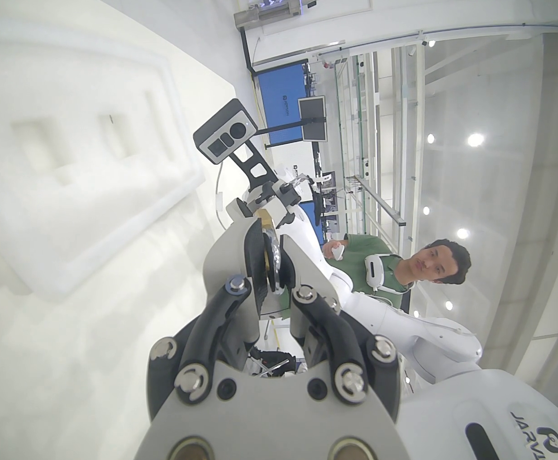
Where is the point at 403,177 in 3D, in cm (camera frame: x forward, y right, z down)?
(453.2, 257.8, -108.9)

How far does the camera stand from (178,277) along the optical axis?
38.4 cm

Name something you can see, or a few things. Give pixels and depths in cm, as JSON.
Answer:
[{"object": "lock", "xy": [273, 260], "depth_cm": 11.9}, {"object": "white foam tray", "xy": [121, 201], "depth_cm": 25.8}]

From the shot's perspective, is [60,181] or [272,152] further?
[272,152]

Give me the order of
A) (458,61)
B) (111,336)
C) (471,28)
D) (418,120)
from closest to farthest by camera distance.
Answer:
(111,336) → (471,28) → (458,61) → (418,120)

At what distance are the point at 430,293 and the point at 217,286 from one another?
5742mm

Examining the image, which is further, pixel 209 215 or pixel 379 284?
pixel 379 284

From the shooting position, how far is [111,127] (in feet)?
0.82

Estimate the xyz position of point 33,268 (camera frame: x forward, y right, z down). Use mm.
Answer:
(161, -208, 32)

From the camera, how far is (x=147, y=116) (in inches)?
12.46

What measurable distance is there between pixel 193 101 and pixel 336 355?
1.840 feet

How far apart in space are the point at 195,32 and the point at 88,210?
2.65m

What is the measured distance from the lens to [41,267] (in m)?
0.17

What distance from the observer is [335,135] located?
488.2 centimetres

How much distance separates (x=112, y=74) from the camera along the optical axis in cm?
25.7

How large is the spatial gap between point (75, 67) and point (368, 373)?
0.36 m

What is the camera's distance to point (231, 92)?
2.356ft

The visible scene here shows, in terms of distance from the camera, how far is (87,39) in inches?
8.99
